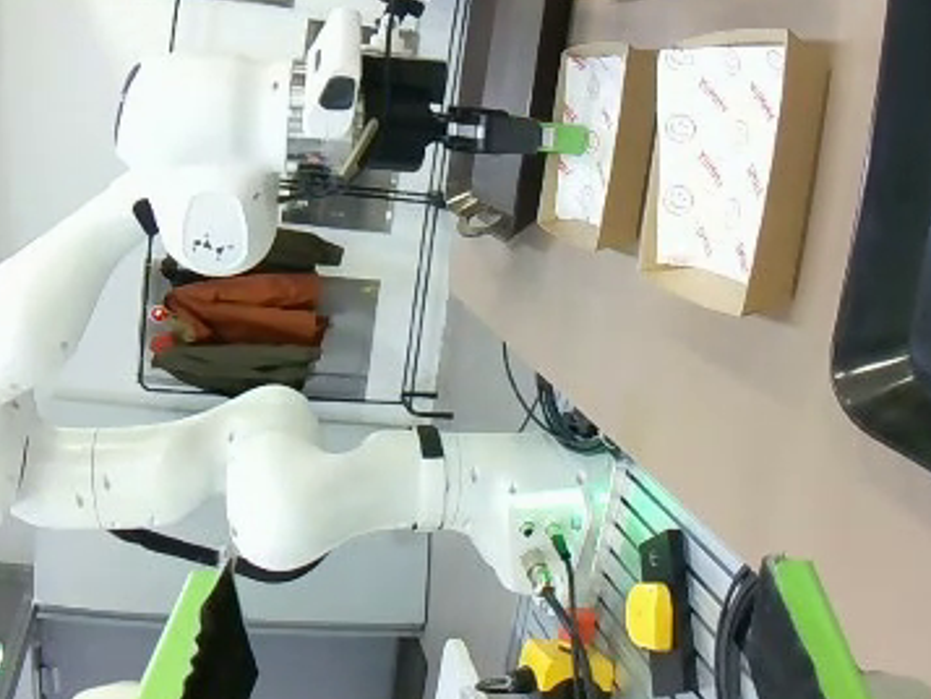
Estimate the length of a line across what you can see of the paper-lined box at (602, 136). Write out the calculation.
True span ≈ 15.4 cm
Edge pixels: (586, 249), (616, 42)
Apparent span = √((616 - 586)² + (249 - 42)²) = 209 px
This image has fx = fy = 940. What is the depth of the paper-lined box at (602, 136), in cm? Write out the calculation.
Distance from the camera = focal length × true span / apparent span = 940 × 15.4 / 209 = 69.3 cm
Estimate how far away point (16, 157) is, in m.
4.071
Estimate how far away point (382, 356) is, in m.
4.642
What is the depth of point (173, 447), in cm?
91.0
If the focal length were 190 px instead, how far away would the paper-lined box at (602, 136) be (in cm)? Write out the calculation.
Distance from the camera = focal length × true span / apparent span = 190 × 15.4 / 209 = 14.0 cm
